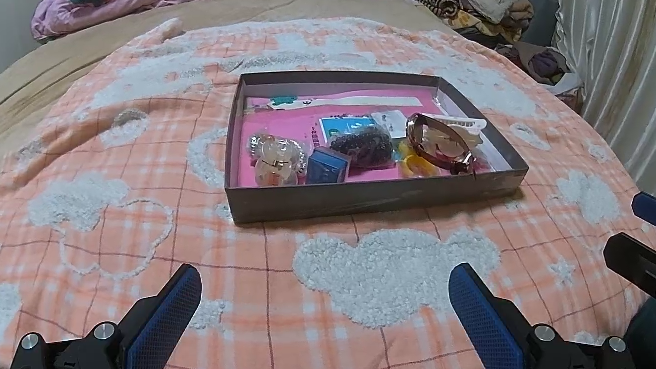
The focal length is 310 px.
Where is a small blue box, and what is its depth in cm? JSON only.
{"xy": [326, 168], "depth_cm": 24.4}
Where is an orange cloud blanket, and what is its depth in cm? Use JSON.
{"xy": [273, 290], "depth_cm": 20.8}
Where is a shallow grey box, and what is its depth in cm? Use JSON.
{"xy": [373, 203], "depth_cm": 25.7}
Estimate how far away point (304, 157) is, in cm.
28.7
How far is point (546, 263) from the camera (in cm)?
23.0
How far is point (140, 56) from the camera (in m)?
0.541
